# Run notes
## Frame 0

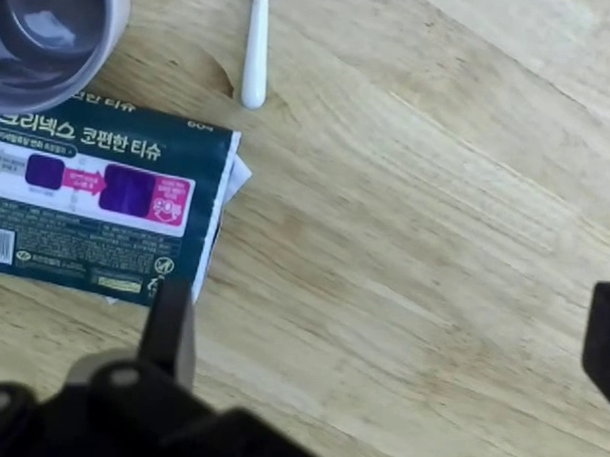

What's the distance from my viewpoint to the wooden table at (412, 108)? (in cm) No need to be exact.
43

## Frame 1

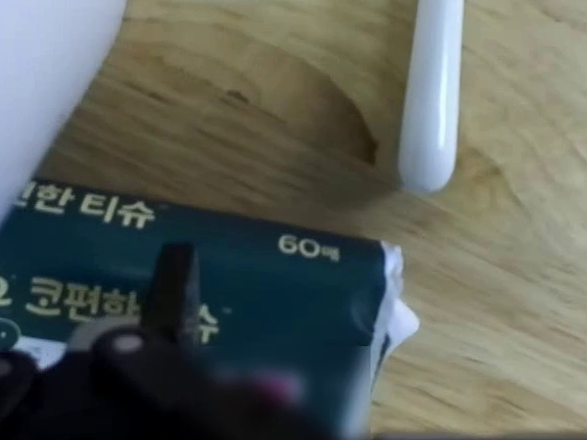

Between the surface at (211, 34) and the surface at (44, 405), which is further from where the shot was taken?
surface at (211, 34)

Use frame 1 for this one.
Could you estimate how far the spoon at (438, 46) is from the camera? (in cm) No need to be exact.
17

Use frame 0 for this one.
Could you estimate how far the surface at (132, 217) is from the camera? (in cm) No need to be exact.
40

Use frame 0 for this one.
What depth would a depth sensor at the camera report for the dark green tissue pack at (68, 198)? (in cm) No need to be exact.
39

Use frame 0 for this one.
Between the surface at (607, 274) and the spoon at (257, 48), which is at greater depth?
surface at (607, 274)

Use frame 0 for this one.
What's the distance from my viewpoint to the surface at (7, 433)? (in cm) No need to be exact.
10

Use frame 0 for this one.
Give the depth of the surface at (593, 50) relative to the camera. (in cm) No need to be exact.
43

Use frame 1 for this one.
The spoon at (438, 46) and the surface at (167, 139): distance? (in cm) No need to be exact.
7

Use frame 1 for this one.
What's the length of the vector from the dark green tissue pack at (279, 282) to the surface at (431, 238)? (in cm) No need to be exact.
5

